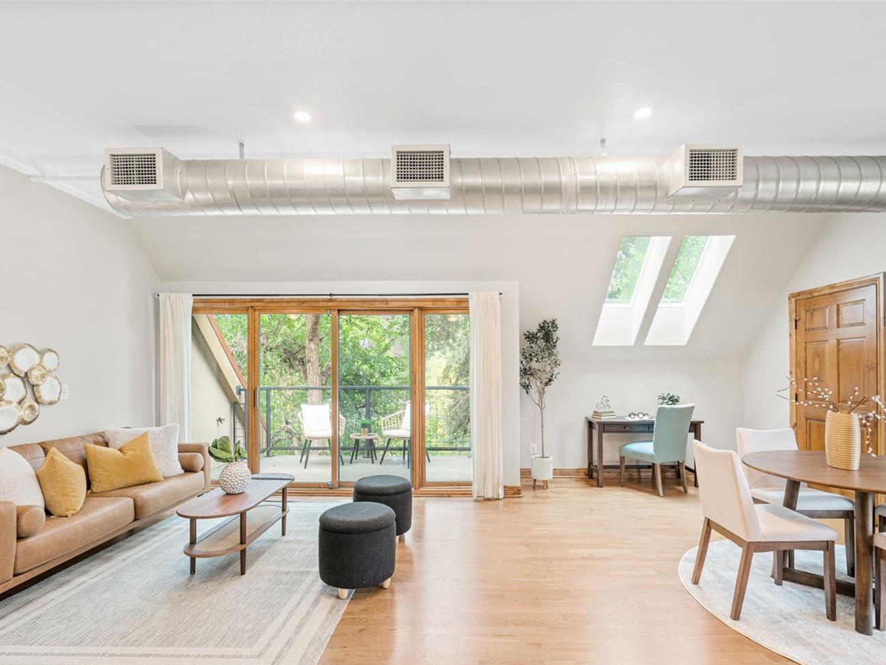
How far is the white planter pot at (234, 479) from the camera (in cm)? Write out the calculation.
Endpoints: (235, 460), (235, 494)
True size ≈ 25.8 cm
Size in the image = 494 - 460 = 34 px
Focal length ≈ 470 px
Distance = focal length * true size / size in the image = 470 * 25.8 / 34 = 356.6 cm
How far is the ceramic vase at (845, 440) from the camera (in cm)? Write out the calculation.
Endpoints: (843, 412), (841, 469)
True size ≈ 34.3 cm
Size in the image = sqrt((843 - 841)^2 + (469 - 412)^2) = 57 px
Distance = focal length * true size / size in the image = 470 * 34.3 / 57 = 282.8 cm
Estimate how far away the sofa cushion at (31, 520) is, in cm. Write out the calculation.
Endpoints: (26, 505), (26, 538)
True size ≈ 19.5 cm
Size in the image = 538 - 505 = 33 px
Distance = focal length * true size / size in the image = 470 * 19.5 / 33 = 277.7 cm
